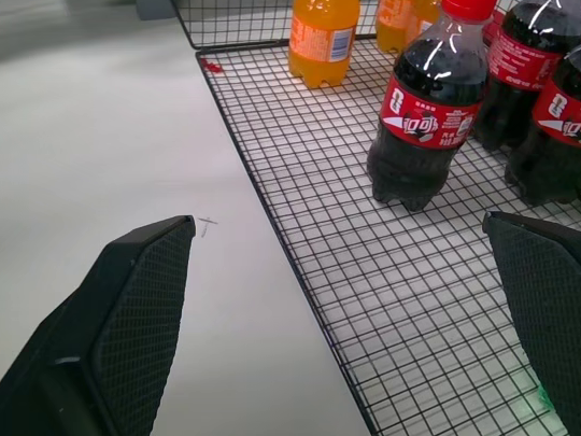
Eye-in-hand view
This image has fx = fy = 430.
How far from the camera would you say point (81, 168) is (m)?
0.319 meters
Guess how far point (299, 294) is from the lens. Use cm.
26.8 centimeters
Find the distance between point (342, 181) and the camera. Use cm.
33.9 centimeters
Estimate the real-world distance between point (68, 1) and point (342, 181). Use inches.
15.7 inches
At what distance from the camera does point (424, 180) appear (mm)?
304 millimeters
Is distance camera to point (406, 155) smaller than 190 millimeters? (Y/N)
N
